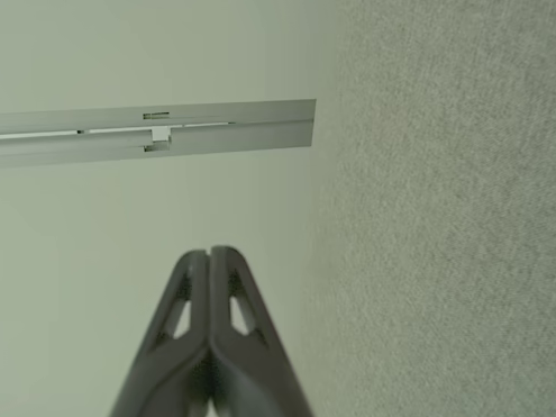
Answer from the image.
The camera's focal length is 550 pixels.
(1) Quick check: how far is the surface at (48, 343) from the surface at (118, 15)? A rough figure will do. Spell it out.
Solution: Five hundred fifty-eight millimetres.
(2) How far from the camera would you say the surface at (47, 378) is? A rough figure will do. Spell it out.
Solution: Nine hundred thirty-three millimetres.
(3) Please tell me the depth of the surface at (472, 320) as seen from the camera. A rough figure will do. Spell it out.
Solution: Two hundred thirty millimetres.
